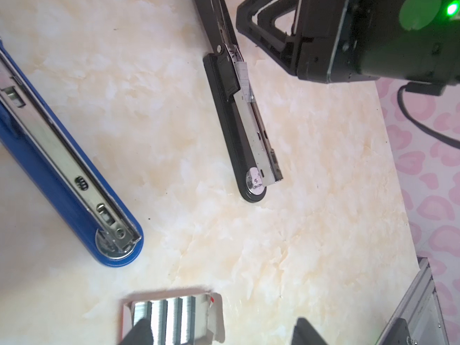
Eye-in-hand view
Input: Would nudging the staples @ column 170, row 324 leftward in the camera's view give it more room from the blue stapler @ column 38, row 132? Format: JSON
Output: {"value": "no"}
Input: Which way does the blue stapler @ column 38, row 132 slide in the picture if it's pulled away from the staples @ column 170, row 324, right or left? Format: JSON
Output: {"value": "left"}
